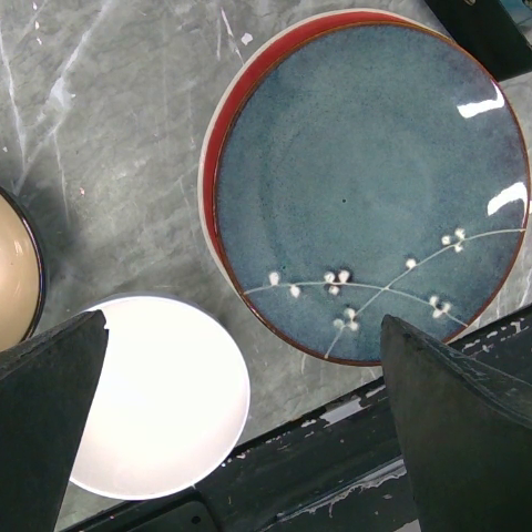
- Is the gap between the gripper fingertips and the blue blossom plate at (368, 177) larger than 10 centimetres, measured in a straight line? Reply YES or NO.
- YES
- With the gripper held still, would the red plate at (222, 112) need to move right to line up with it? Reply YES or NO.
- YES
- which way should the gripper go, right or left, to line up with the white bowl at (170, 392)?
- left
